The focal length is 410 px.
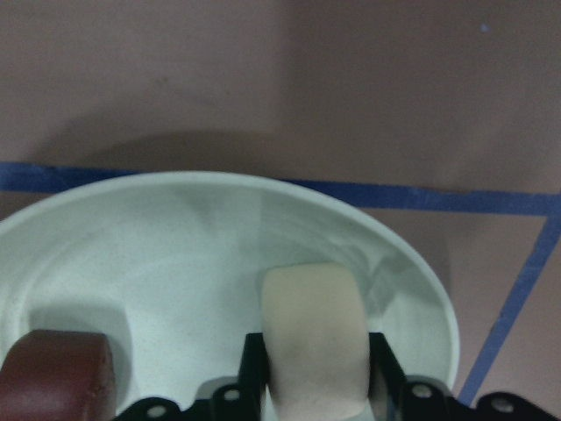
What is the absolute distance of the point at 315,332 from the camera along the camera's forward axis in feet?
0.451

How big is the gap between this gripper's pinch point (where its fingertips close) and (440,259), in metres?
0.065

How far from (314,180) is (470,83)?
0.060m

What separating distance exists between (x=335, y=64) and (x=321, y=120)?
0.018 metres

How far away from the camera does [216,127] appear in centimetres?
13.0

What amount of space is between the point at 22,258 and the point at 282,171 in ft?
0.299

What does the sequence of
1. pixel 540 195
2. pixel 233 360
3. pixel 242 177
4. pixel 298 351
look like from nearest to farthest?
1. pixel 242 177
2. pixel 298 351
3. pixel 540 195
4. pixel 233 360

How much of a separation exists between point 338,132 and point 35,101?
9.4 centimetres

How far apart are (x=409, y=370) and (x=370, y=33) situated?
14.1 cm

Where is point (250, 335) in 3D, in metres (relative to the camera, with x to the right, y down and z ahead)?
(-0.013, 0.049, 0.157)

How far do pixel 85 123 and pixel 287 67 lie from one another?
6.5 cm

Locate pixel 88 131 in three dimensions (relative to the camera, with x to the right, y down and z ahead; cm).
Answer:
(-6.1, -2.5, 12.7)

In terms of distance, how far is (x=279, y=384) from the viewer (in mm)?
133

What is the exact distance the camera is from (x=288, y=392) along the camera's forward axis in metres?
0.132

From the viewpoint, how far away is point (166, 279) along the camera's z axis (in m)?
0.155

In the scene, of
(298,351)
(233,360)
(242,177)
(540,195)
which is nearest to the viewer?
(242,177)

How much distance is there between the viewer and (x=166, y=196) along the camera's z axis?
128mm

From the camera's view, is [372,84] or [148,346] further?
[148,346]

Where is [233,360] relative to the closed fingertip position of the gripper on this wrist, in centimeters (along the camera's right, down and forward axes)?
(-3.4, 0.8, 2.0)

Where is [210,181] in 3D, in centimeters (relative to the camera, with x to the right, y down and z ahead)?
(-2.0, -0.7, 10.9)

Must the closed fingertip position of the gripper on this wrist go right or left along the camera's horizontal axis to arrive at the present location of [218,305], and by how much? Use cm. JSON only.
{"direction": "left", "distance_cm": 3.8}

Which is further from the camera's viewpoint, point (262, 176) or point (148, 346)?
point (148, 346)

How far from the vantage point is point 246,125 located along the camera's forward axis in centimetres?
13.1

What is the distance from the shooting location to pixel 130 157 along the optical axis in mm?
132

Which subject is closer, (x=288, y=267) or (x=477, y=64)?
(x=477, y=64)

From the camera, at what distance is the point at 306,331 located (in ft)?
0.451

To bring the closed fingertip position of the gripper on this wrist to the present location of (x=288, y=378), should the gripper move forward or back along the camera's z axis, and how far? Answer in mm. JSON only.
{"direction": "back", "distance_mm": 28}
